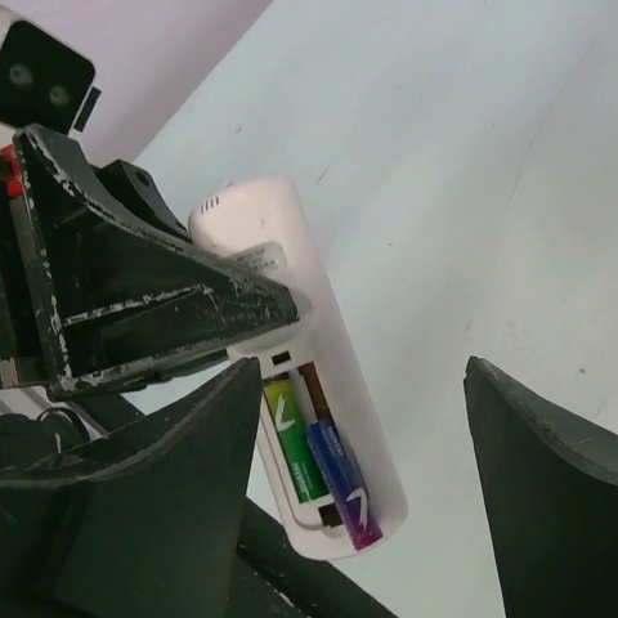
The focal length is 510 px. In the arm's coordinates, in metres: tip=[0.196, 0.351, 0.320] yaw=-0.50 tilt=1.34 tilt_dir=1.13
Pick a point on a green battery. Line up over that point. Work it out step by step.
Green battery: at (278, 389)
Spot straight below the gripper: (452, 486)
Offset right in the image ~ -0.039 m
Offset up in the image ~ 0.005 m
Image right, in the arm's axes = (cos(yaw), sin(yaw)) = (cos(-0.50), sin(-0.50)) = (0.878, -0.479)
Image up, in the arm's axes = (-sin(yaw), cos(yaw)) = (0.479, 0.878)
Move = offset right * image right + offset up * image up = -0.039 * (0.878, -0.479) + 0.005 * (0.479, 0.878) = (-0.032, 0.023) m
New position = tip + move = (0.196, 0.351) + (-0.032, 0.023) = (0.164, 0.374) m
Length of the move = sqrt((-0.032)**2 + 0.023**2) = 0.039 m
Lined up before the move (within 0.02 m)? 0.039 >= 0.02, so no
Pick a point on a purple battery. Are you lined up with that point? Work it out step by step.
Purple battery: at (341, 477)
Spot straight below the gripper: (452, 486)
Offset right in the image ~ -0.017 m
Offset up in the image ~ -0.025 m
Image right, in the arm's axes = (cos(yaw), sin(yaw)) = (cos(-0.50), sin(-0.50)) = (0.878, -0.479)
Image up, in the arm's axes = (-sin(yaw), cos(yaw)) = (0.479, 0.878)
Move = offset right * image right + offset up * image up = -0.017 * (0.878, -0.479) + (-0.025) * (0.479, 0.878) = (-0.027, -0.014) m
New position = tip + move = (0.196, 0.351) + (-0.027, -0.014) = (0.169, 0.337) m
Length of the move = sqrt((-0.027)**2 + (-0.014)**2) = 0.030 m
Lined up (within 0.02 m)? 0.030 >= 0.02, so no
